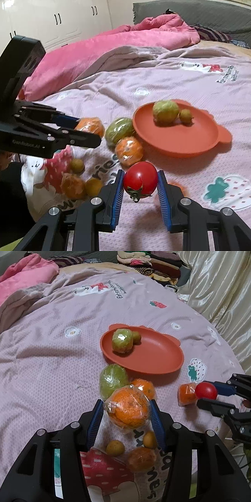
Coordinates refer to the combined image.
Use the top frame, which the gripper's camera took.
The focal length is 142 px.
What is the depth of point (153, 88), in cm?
33.3
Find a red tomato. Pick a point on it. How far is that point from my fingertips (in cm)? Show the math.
Where the fingertips would meet: pixel (141, 178), depth ≈ 12.9 cm
Red tomato: pixel (140, 180), depth ≈ 10.3 cm
Ahead = object depth - fingertip depth = 10.3 - 12.9 = -2.6 cm
Right of the fingertips ≈ -0.1 cm
Down from the fingertips ≈ -0.6 cm
Distance = √(ahead² + right² + down²) = √((-2.6)² + (-0.1)² + (-0.6)²) = 2.7 cm
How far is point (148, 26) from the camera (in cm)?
109.5
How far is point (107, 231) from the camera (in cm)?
6.6
